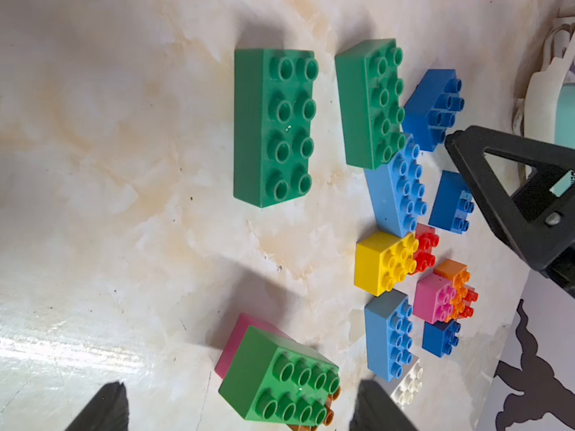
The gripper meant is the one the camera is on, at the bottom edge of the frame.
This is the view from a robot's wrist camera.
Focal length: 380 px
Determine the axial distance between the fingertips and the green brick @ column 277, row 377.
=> 50 millimetres
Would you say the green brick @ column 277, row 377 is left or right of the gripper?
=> right
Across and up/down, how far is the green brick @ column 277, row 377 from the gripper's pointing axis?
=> right: 18 millimetres, down: 53 millimetres
